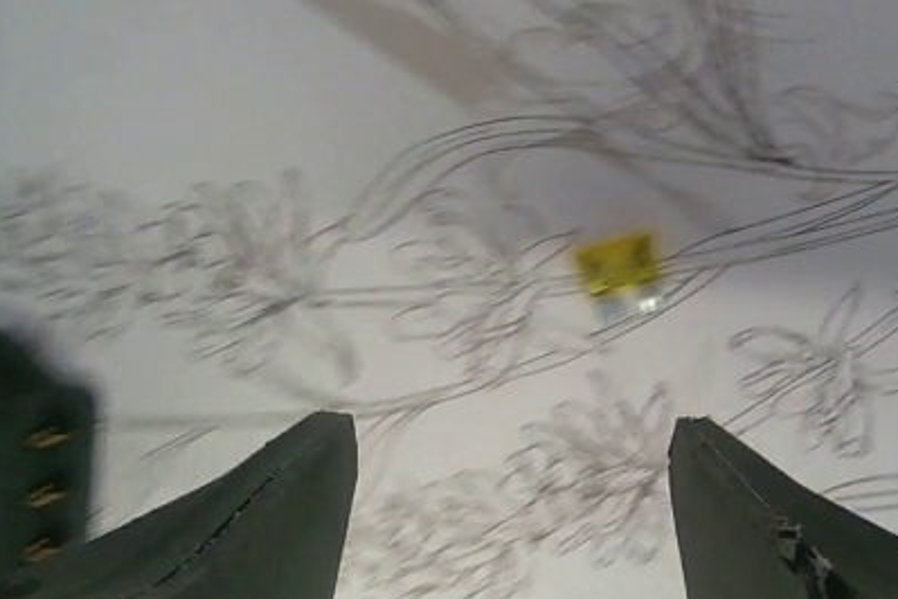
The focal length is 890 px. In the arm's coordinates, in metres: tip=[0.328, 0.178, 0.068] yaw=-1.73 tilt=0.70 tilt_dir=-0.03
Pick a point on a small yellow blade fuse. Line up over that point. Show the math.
Small yellow blade fuse: pixel (620, 269)
Spot straight below the gripper: (526, 362)
Error right in the picture ~ 0.021 m
Error up in the picture ~ 0.023 m
Picture right, in the arm's axes = (cos(yaw), sin(yaw)) = (cos(-1.73), sin(-1.73)) = (-0.159, -0.987)
Picture up, in the arm's axes = (-sin(yaw), cos(yaw)) = (0.987, -0.159)
Move = error right * picture right + error up * picture up = 0.021 * (-0.159, -0.987) + 0.023 * (0.987, -0.159) = (0.019, -0.024) m
Goal = tip + move = (0.328, 0.178) + (0.019, -0.024) = (0.347, 0.154) m
Length of the move = sqrt(0.019**2 + (-0.024)**2) = 0.031 m
Lined up already (within 0.02 m)? 0.031 >= 0.02, so no
